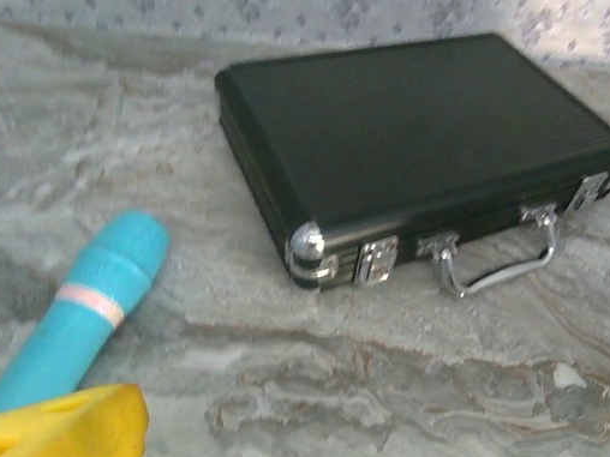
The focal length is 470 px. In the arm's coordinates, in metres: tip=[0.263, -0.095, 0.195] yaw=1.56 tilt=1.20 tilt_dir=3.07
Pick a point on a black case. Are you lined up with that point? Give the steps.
Black case: pixel (420, 134)
Where the gripper would land if lowered straight down: below the image
Offset right in the image: about 0.048 m
Offset up in the image: about 0.256 m
Image right, in the arm's axes = (cos(yaw), sin(yaw)) = (cos(1.56), sin(1.56)) = (0.011, 1.000)
Image up, in the arm's axes = (-sin(yaw), cos(yaw)) = (-1.000, 0.011)
Move = offset right * image right + offset up * image up = 0.048 * (0.011, 1.000) + 0.256 * (-1.000, 0.011) = (-0.255, 0.051) m
Goal = tip + move = (0.263, -0.095) + (-0.255, 0.051) = (0.008, -0.044) m
Length of the move = sqrt((-0.255)^2 + 0.051^2) = 0.260 m
Lined up (within 0.02 m)? 0.260 >= 0.02, so no
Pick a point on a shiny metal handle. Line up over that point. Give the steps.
Shiny metal handle: pixel (494, 269)
Where the gripper would land if lowered straight down: below the image
Offset right in the image: about 0.115 m
Offset up in the image: about 0.186 m
Image right, in the arm's axes = (cos(yaw), sin(yaw)) = (cos(1.56), sin(1.56)) = (0.011, 1.000)
Image up, in the arm's axes = (-sin(yaw), cos(yaw)) = (-1.000, 0.011)
Move = offset right * image right + offset up * image up = 0.115 * (0.011, 1.000) + 0.186 * (-1.000, 0.011) = (-0.185, 0.117) m
Goal = tip + move = (0.263, -0.095) + (-0.185, 0.117) = (0.078, 0.022) m
Length of the move = sqrt((-0.185)^2 + 0.117^2) = 0.219 m
Already lined up (within 0.02 m)? 0.219 >= 0.02, so no
